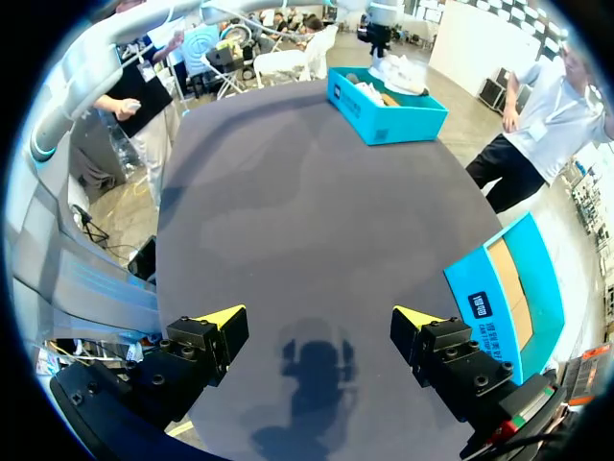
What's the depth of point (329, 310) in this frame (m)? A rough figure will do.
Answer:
0.36 m
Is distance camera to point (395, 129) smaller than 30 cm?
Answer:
no
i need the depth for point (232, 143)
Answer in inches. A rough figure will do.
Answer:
22 in
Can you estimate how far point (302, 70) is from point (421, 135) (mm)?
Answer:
1775 mm
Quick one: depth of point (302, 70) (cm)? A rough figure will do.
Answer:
156 cm
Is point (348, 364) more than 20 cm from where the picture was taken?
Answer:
yes
